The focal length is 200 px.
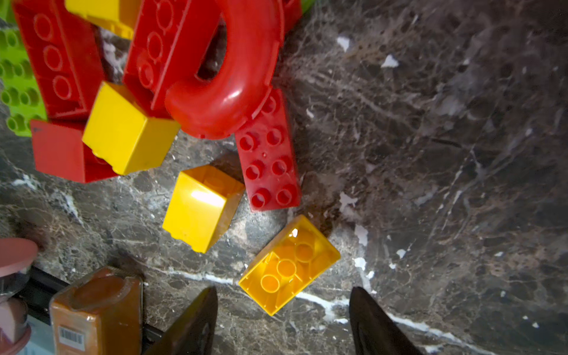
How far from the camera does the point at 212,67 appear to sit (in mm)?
131

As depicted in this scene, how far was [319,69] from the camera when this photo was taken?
0.393 ft

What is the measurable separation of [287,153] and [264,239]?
0.222ft

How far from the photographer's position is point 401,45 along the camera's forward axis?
110 mm

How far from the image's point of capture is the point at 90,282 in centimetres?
16.1

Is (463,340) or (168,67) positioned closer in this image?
(168,67)

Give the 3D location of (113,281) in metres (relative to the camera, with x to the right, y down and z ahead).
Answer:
(-0.140, 0.076, 0.166)

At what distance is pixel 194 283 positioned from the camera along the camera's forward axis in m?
0.17

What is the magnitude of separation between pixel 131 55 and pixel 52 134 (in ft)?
0.23

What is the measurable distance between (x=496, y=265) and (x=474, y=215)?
3.5 centimetres

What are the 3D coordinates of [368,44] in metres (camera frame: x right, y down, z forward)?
(0.049, -0.074, 0.113)

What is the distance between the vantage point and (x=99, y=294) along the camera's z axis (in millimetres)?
154

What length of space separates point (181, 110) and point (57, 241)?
19.1 cm

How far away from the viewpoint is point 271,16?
0.09m

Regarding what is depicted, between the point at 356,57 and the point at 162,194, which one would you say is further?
the point at 162,194

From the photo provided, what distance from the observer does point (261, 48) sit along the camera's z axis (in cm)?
9.3

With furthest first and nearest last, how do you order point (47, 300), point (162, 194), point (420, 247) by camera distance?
point (47, 300) > point (162, 194) > point (420, 247)

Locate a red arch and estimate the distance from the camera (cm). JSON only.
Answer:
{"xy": [227, 77], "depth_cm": 9.9}

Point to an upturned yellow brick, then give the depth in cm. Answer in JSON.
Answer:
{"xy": [288, 265], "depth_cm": 12.7}
